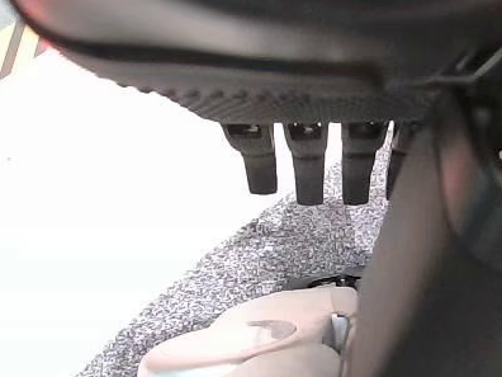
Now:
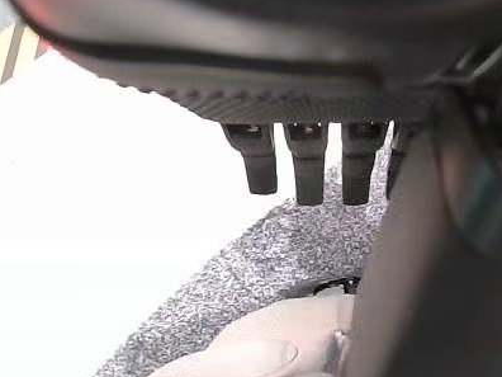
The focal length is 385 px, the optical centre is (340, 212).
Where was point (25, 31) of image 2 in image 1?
[25, 30]
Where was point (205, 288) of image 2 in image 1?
[198, 285]
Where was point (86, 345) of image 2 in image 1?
[75, 341]
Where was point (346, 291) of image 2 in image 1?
[338, 286]
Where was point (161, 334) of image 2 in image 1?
[152, 330]
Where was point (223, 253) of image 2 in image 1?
[216, 251]
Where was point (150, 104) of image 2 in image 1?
[150, 104]
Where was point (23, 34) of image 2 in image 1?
[23, 33]
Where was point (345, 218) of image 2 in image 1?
[337, 220]
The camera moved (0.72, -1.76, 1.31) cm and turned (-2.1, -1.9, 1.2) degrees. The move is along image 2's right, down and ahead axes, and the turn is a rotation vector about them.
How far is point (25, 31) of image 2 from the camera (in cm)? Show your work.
Same point in image 1: (25, 30)
Lens distortion: small
Corrected for the turn = (25, 30) rotated by (2.1, 1.9, -1.2) degrees = (37, 24)
Disparity in x = 37 - 25 = 12 px
Pixels from centre = 37 - 340 = -303 px
Depth = (focal length * move right - pixels from centre * move ahead) / disparity = (385 * 0.72 - (-303) * 1.31) / 12 = (277.2 - (-396.93)) / 12 = 674.13 / 12 = 56.2 cm
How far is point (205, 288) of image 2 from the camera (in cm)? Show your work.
Same point in image 1: (198, 285)
Lens distortion: small
Corrected for the turn = (198, 285) rotated by (2.1, 1.9, -1.2) degrees = (215, 272)
Disparity in y = 272 - 288 = -16 px
Pixels from centre = 272 - 212 = 60 px
Depth = (focal length * move down - pixels from centre * move ahead) / disparity = (385 * (-1.76) - 60 * 1.31) / (-16) = (-677.6 - 78.6) / (-16) = -756.2 / (-16) = 47.3 cm
